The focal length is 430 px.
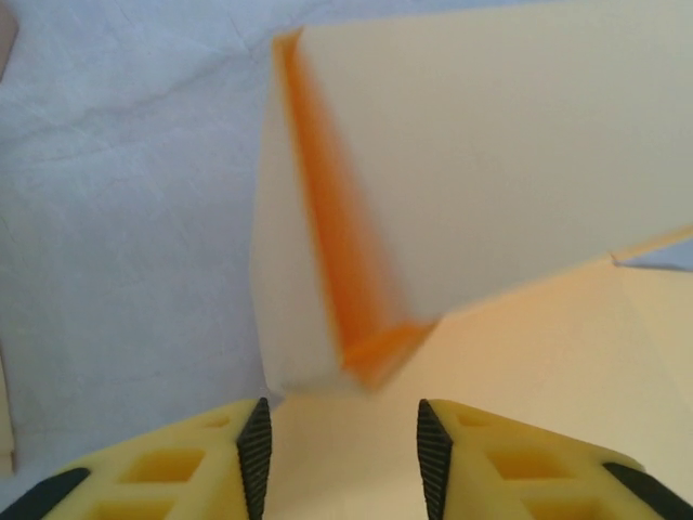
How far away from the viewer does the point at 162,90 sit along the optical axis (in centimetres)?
17.6

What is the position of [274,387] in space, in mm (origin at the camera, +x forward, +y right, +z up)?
(149, -23, -44)

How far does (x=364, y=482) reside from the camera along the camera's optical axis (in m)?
0.145

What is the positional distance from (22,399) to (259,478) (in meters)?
0.108

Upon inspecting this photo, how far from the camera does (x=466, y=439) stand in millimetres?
70

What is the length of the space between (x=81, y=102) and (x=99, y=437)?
12.9 cm

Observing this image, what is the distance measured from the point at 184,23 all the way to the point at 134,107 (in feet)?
0.153

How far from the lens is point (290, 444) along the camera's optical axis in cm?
14.6

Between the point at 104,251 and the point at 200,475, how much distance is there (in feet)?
0.399

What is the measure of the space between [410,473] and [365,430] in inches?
0.85

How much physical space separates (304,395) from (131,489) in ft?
0.313

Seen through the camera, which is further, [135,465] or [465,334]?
[465,334]

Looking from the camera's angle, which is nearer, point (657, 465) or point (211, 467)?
point (211, 467)

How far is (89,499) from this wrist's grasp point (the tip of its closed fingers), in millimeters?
51

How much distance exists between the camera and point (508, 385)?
16.0 cm

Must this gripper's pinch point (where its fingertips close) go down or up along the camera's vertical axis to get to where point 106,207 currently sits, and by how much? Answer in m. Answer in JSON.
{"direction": "up", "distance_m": 0.056}

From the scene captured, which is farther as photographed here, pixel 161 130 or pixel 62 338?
pixel 161 130

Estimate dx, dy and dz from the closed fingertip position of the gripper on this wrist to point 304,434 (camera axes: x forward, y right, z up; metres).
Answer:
(0.055, -0.013, -0.025)

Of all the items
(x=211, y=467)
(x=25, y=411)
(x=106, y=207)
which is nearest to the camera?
(x=211, y=467)

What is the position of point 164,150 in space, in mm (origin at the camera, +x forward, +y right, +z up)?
(169, -71, 45)

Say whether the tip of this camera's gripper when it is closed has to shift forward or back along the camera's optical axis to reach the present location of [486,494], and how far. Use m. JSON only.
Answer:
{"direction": "back", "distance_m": 0.037}

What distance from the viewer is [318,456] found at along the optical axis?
0.146 metres

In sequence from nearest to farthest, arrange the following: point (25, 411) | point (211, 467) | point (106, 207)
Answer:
point (211, 467), point (25, 411), point (106, 207)

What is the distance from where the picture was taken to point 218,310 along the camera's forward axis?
0.156 m

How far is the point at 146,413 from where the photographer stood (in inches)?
5.66

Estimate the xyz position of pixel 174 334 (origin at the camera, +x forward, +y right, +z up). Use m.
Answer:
(0.152, -0.059, -0.026)

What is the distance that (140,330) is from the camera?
0.151m
